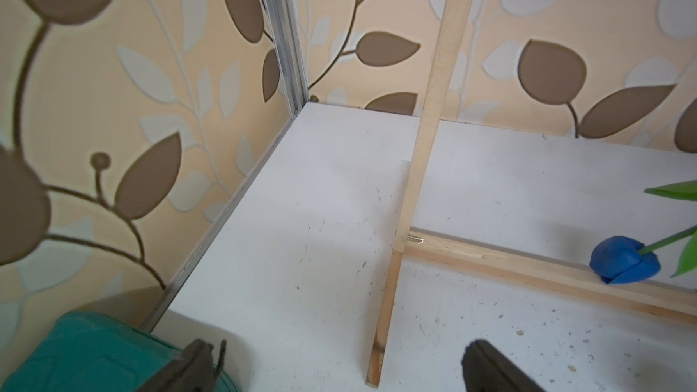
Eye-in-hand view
the blue tulip @ (x=618, y=263) left/right of gripper = right
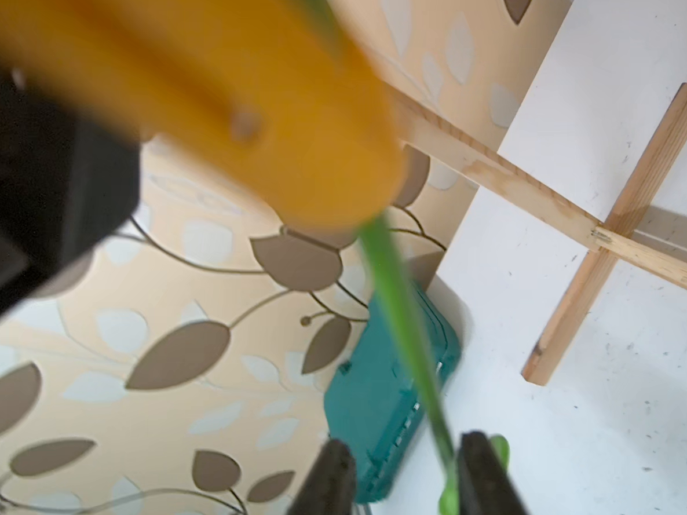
the teal case @ (x=372, y=408) left/right of gripper = left
